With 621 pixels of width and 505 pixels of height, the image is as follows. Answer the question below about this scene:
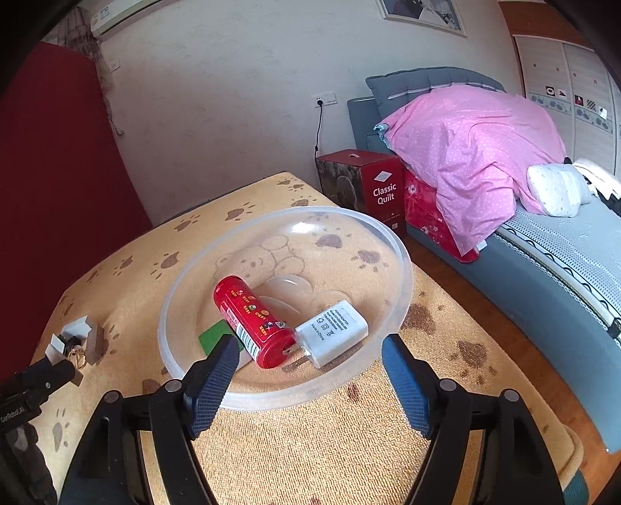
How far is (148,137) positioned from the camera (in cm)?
107.5

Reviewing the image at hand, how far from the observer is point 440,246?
3.629ft

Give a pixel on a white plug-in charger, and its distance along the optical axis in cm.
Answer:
(333, 332), 15.3 cm

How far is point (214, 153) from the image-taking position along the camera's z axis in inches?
51.31

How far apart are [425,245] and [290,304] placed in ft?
4.16

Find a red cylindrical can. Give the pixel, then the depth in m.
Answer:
(252, 320), 0.164 m

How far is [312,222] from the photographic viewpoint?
28.9 cm

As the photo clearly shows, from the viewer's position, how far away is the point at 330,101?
1323 mm

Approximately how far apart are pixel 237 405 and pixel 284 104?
1643 mm

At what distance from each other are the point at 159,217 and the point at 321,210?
1.59 metres

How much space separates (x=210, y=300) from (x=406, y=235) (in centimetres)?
137.4

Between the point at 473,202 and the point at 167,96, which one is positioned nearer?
the point at 473,202

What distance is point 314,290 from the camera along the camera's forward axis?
21.7cm

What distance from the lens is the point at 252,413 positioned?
0.14 metres

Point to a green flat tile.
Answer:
[215,337]

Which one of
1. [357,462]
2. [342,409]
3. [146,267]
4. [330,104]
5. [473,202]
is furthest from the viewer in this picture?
[330,104]

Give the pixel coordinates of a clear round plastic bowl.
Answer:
[392,241]

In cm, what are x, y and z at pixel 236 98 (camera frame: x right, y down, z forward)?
(-47.6, -109.9, 114.6)

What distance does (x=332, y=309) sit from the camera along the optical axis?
166 mm

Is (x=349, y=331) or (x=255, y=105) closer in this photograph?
(x=349, y=331)

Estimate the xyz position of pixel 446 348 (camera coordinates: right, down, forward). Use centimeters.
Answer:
(9.5, 5.2, 14.4)
